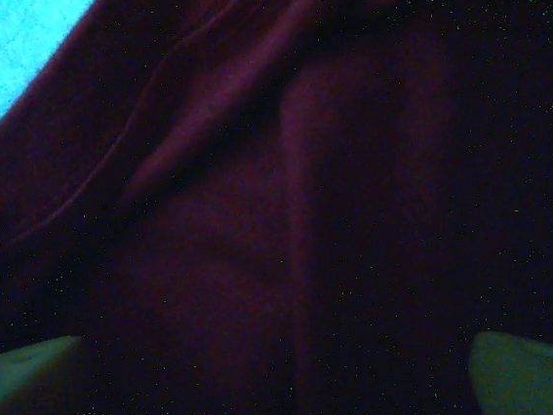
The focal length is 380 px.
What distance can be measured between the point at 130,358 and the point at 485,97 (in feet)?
0.37

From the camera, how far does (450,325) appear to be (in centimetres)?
9.6

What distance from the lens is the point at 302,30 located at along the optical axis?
95 millimetres

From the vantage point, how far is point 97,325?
103 millimetres

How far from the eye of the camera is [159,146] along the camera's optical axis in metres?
0.10

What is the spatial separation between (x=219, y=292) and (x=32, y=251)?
5.1 cm

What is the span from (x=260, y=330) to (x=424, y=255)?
0.05 meters

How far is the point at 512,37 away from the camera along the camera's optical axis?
0.09 meters

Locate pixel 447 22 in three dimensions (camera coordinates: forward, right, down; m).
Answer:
(0.096, 0.043, -0.046)

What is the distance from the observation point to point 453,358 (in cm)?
9.6

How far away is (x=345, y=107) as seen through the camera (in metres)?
0.10

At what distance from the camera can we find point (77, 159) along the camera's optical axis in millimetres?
99

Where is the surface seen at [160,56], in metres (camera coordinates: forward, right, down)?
(0.099, -0.030, -0.040)

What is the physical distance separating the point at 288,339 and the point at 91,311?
54mm

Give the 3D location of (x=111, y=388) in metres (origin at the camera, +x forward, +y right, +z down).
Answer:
(0.102, -0.045, 0.049)

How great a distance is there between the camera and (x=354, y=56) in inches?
3.83

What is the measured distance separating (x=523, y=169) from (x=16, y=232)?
0.13 meters

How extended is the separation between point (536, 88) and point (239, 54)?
0.07 metres
